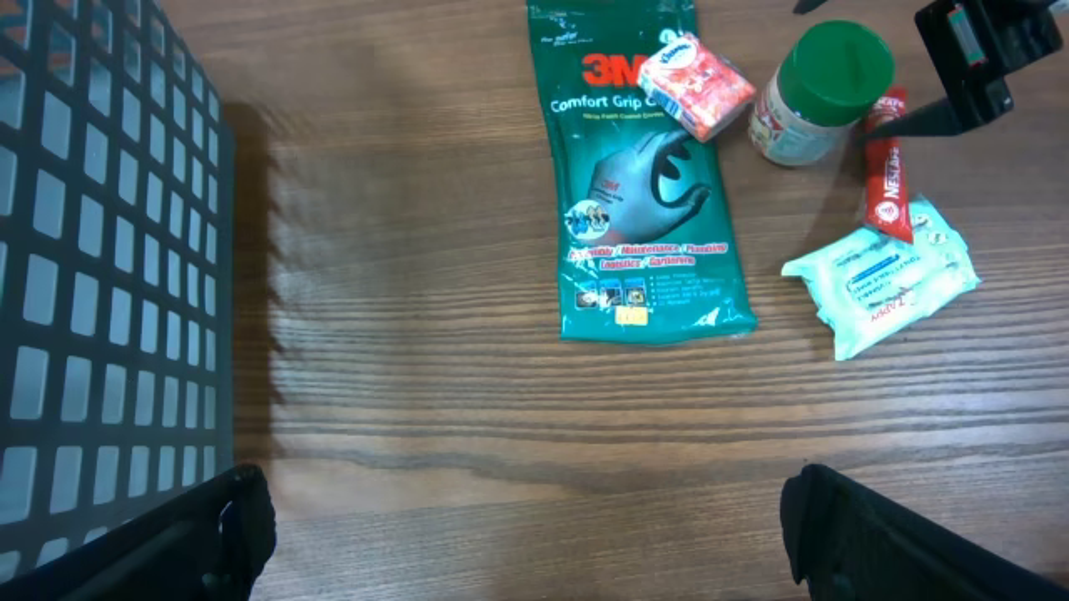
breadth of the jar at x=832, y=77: 61 mm
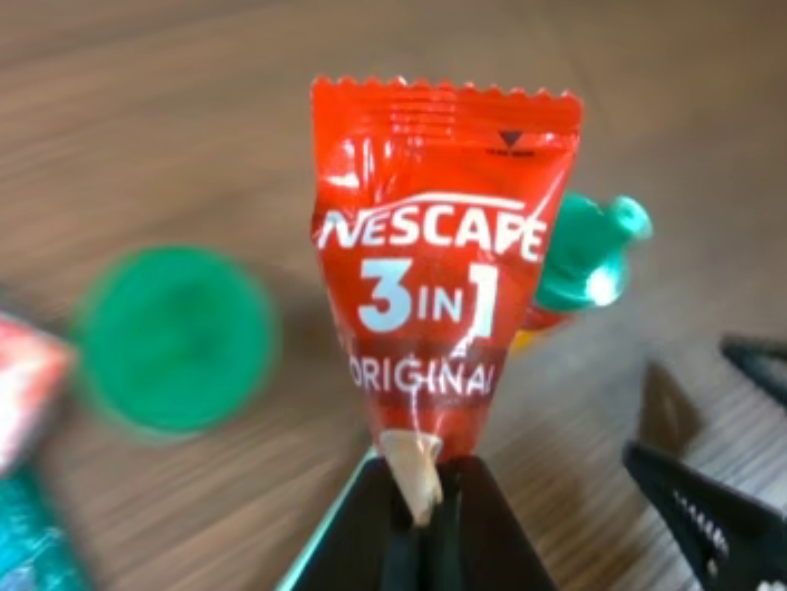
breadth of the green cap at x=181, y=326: 64 mm
